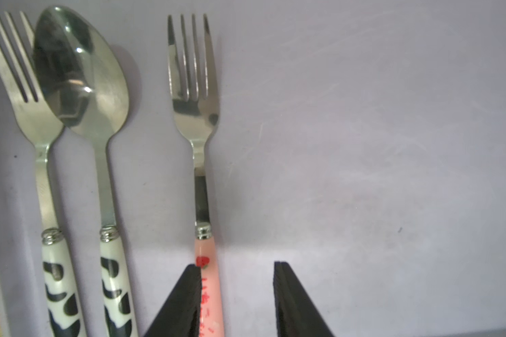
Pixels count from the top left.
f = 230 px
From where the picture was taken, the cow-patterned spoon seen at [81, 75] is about 4.0 in away.
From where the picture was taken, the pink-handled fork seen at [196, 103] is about 4.6 in away.
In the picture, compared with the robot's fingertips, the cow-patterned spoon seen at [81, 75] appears higher.
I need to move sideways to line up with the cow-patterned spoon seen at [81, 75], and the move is 2.8 in left.
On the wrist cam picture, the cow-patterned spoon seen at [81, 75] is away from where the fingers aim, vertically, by 2.7 in up.
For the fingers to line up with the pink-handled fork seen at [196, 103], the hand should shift 0.8 in left.
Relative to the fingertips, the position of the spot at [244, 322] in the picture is lower.
